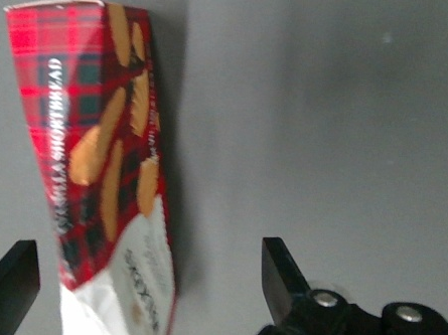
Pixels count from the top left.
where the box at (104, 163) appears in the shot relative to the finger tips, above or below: above
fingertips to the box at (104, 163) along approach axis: 2 cm
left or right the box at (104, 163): left
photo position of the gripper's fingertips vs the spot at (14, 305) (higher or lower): higher
